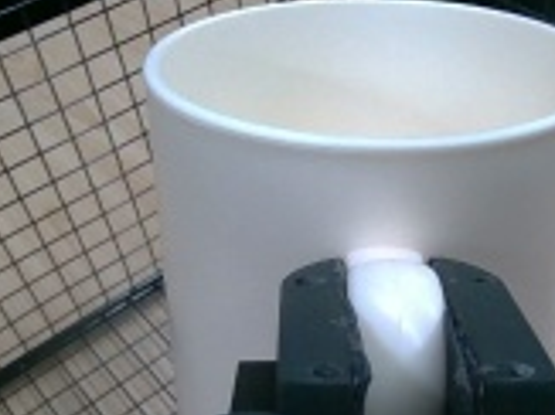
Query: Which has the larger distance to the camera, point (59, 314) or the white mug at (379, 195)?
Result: point (59, 314)
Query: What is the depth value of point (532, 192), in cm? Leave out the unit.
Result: 9.5
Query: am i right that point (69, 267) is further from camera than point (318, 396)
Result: Yes
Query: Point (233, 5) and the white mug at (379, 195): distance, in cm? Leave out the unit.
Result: 44.4
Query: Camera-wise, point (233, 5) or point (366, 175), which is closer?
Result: point (366, 175)
